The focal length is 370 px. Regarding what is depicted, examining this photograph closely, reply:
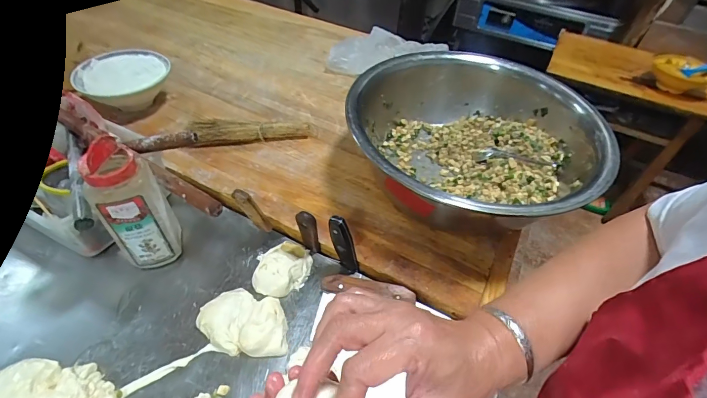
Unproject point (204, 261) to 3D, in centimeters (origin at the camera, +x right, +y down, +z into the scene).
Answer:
(-26.0, 10.9, 63.9)

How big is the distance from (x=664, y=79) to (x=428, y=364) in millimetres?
1648

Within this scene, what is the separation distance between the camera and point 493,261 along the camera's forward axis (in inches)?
24.98

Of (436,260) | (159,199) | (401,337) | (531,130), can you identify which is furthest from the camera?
(531,130)

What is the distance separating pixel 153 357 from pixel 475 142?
713mm

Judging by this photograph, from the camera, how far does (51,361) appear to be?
49.0 centimetres

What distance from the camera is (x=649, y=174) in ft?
5.247

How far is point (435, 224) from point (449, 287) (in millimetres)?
118

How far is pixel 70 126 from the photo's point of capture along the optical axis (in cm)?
66.5

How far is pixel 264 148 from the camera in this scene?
82.5 cm

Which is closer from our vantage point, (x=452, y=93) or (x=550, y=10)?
(x=452, y=93)

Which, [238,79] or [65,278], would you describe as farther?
[238,79]

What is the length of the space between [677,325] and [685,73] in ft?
5.360

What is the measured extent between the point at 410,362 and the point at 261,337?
357mm

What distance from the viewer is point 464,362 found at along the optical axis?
23.2cm

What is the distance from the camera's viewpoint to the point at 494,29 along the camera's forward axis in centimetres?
185.3

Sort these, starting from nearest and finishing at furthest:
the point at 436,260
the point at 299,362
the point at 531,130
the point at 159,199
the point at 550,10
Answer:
1. the point at 299,362
2. the point at 159,199
3. the point at 436,260
4. the point at 531,130
5. the point at 550,10

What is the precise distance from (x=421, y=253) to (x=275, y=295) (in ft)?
0.837

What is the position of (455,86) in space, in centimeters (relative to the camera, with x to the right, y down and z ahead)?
(23.7, -26.2, 85.1)

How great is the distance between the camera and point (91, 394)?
18.47 inches

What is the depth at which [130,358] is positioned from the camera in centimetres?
51.6

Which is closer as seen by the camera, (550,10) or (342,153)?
(342,153)

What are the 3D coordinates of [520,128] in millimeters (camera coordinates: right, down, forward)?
(346, -145, 760)
